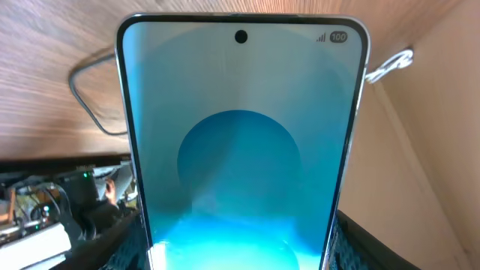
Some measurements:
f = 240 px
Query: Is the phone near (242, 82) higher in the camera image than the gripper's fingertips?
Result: yes
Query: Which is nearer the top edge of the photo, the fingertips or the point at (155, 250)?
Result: the fingertips
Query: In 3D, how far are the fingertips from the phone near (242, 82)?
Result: 55 millimeters
